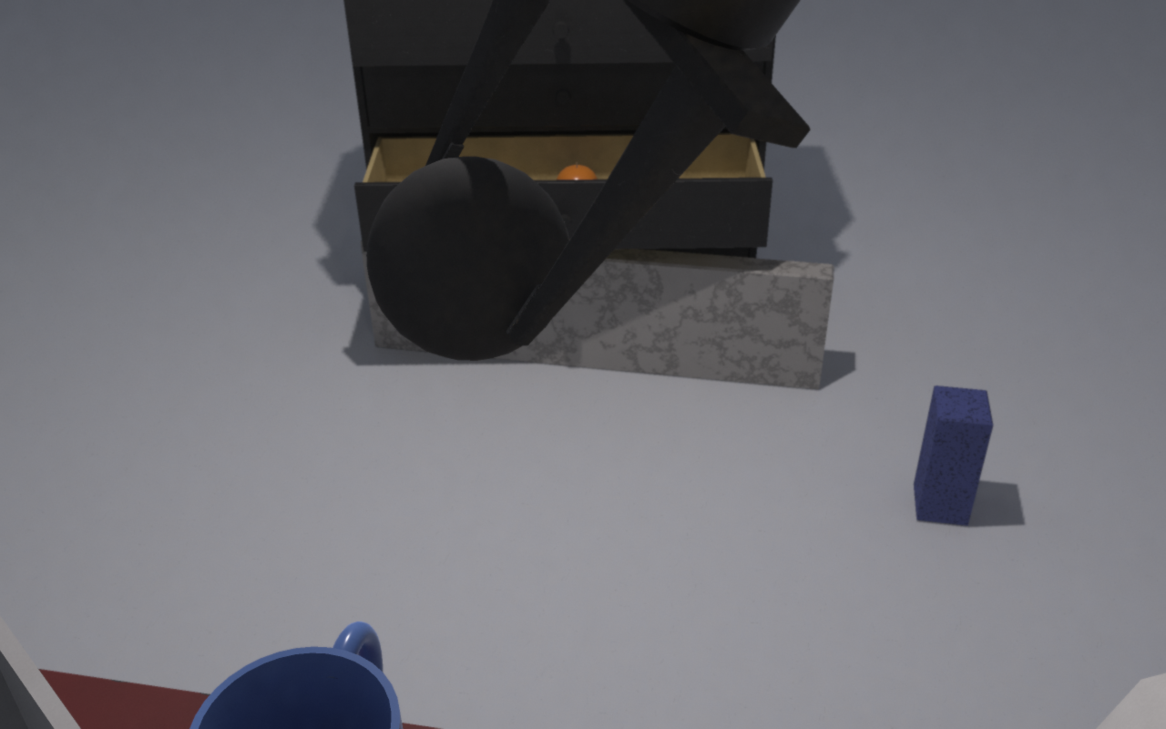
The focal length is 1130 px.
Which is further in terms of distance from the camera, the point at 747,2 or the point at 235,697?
the point at 235,697

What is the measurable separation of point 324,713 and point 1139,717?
29.5 centimetres

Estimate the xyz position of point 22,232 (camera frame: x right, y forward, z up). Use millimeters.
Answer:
(-1348, 2705, 316)

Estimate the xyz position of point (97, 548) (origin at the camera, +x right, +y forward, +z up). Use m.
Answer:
(-0.788, 1.828, -0.298)

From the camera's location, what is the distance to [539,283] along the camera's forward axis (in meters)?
0.30

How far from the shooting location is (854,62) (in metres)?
3.56

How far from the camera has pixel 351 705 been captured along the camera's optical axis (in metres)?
0.43

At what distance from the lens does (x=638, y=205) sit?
26.3 centimetres

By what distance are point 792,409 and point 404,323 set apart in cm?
185.9

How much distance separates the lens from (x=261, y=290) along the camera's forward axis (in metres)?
2.48

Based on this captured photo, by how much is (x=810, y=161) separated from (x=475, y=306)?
2.80 meters

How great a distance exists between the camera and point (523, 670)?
1.61 m

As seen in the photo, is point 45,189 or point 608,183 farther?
point 45,189

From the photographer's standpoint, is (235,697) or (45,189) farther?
(45,189)

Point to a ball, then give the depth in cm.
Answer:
[462, 254], 28.7 cm

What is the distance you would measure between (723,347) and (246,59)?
2.24 meters

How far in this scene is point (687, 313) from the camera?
2104mm

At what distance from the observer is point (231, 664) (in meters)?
1.63
